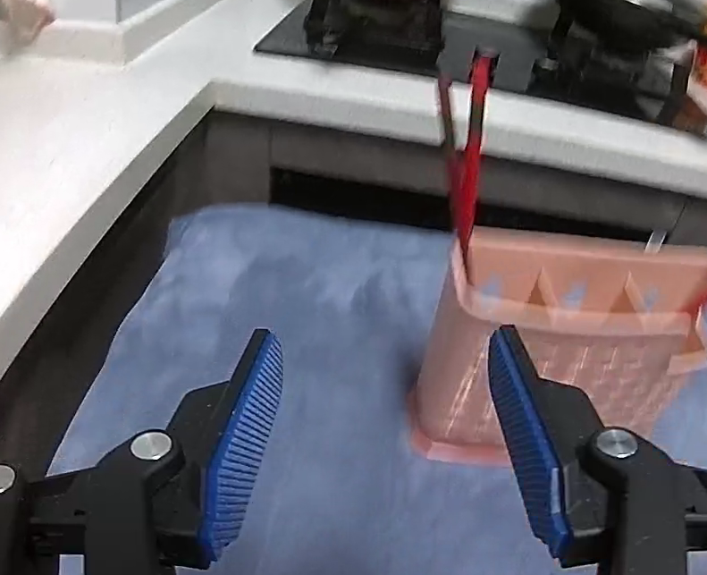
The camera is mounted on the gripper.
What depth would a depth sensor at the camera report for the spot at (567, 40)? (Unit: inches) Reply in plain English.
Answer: It's about 34.3 inches away.
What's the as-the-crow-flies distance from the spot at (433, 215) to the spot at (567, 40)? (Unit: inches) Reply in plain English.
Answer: Roughly 18.0 inches.
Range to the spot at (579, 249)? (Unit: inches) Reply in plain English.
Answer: It's roughly 12.5 inches from the lens.
